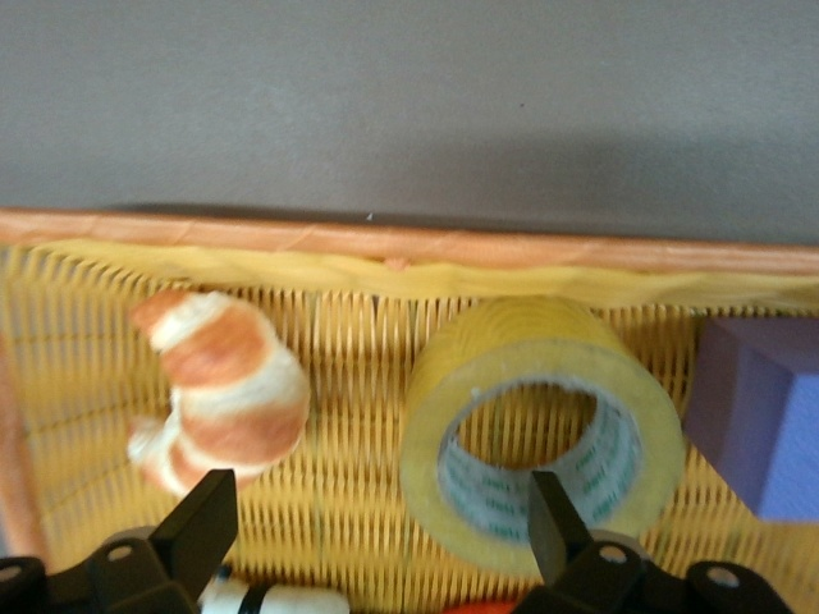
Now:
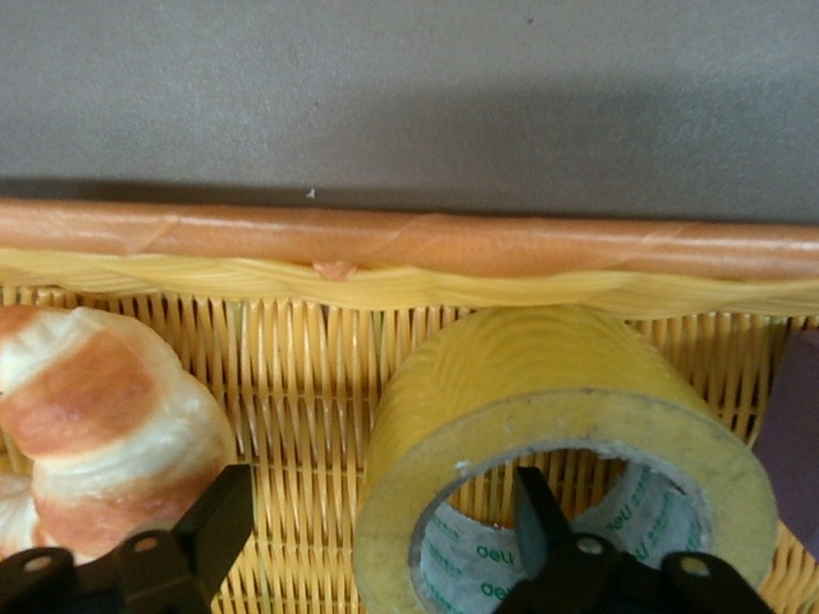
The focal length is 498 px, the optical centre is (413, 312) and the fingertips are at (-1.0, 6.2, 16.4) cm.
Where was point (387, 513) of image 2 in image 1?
[425, 425]
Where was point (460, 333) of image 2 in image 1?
[473, 313]
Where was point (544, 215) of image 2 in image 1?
[532, 233]
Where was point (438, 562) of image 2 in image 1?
[455, 479]
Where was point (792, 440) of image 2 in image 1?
[707, 395]
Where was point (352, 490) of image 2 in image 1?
[389, 436]
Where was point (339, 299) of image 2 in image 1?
[387, 291]
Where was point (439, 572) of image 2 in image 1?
[456, 485]
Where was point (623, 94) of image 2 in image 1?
[585, 152]
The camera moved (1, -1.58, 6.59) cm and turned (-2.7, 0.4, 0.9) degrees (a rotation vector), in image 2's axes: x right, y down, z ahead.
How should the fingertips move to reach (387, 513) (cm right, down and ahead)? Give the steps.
Match in image 1: (425, 425)
Lens distortion: small
Without the rotation = (425, 425) rotated by (2.7, -0.4, -0.9) degrees = (423, 400)
Shift in y = 400 - 513 = -113 px
Pixels from centre = 400 - 312 = 88 px
Depth = (focal length · move down - pixels from centre · move ahead) / shift = (498 · (-1.58) - 88 · 6.59) / (-113) = (-786.84 - 579.92) / (-113) = -1366.76 / (-113) = 12.1 cm
Right of the camera = (x - centre x) · depth / focal length = (387 - 413) · 12.1 / 498 = -0.6 cm
Down from the camera = (y - centre y) · depth / focal length = (513 - 312) · 12.1 / 498 = 4.9 cm
Offset = (right, down, depth) - fingertips = (-0.6, 4.9, 12.1) - (-1.0, 6.2, 16.4) = (0.4, -1.3, -4.3) cm
Is that point where the fingertips would close? maybe
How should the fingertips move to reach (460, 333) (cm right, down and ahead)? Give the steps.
Match in image 1: (473, 313)
Lens distortion: small
Without the rotation = (473, 313) rotated by (2.7, -0.4, -0.9) degrees = (469, 289)
Shift in y = 289 - 333 = -44 px
Pixels from centre = 289 - 312 = -23 px
Depth = (focal length · move down - pixels from centre · move ahead) / shift = (498 · (-1.58) - (-23) · 6.59) / (-44) = (-786.84 - (-151.57)) / (-44) = -635.27 / (-44) = 14.4 cm
Right of the camera = (x - centre x) · depth / focal length = (460 - 413) · 14.4 / 498 = 1.4 cm
Down from the camera = (y - centre y) · depth / focal length = (333 - 312) · 14.4 / 498 = 0.6 cm
Offset = (right, down, depth) - fingertips = (1.4, 0.6, 14.4) - (-1.0, 6.2, 16.4) = (2.4, -5.6, -2.0) cm
Is that point where the fingertips would close? no
